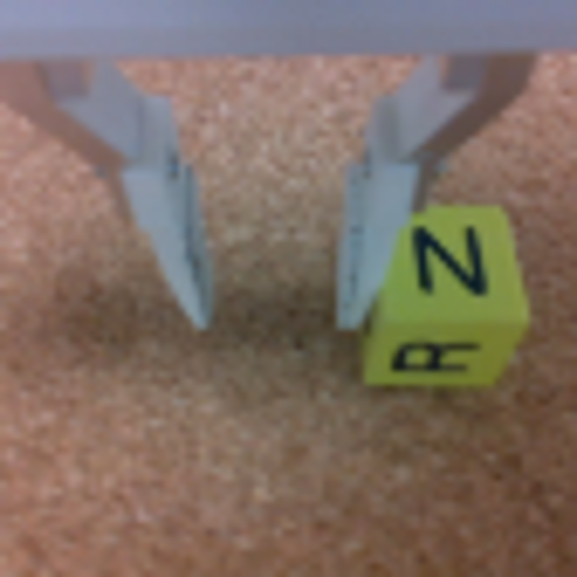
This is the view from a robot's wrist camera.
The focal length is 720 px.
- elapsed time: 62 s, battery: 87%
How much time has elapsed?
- 62 s
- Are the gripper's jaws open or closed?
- Open
- Can you tell how far the yellow block located at (x=443, y=298) is from the camera, in centimeters? Say it as you would aloud.
- Seventeen centimetres.
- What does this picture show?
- Two grey gripper fingers reach down over a speckled brown surface, with a yellow-green block marked with dark letters beside the right finger.
- Range to the surface at (x=422, y=477), in centimeters? Say it as you would aloud.
- Eighteen centimetres.
- Depth of the surface at (x=195, y=106) from the viewer, in centimeters? Say it as you would aloud.
- Twenty-five centimetres.
